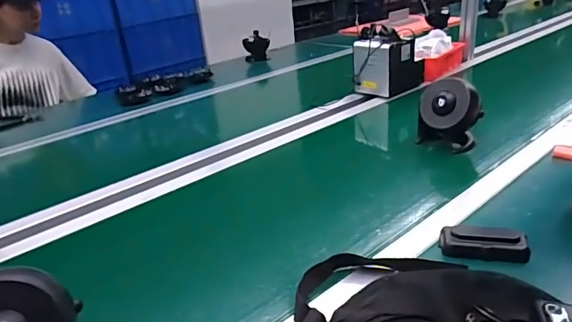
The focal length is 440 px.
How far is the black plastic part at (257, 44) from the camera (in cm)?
182.4
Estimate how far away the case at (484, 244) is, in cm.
57.6
